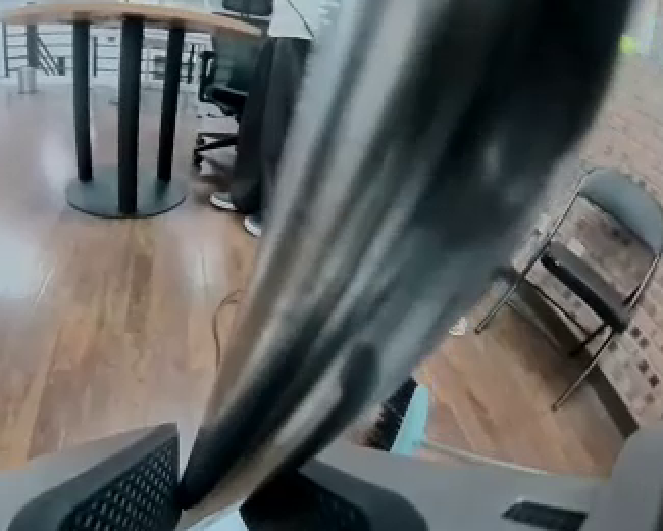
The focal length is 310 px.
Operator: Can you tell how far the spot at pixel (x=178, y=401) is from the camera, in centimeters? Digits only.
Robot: 59
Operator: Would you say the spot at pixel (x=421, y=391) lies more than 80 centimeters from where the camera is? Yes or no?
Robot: No
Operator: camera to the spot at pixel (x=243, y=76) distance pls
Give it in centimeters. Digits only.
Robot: 171
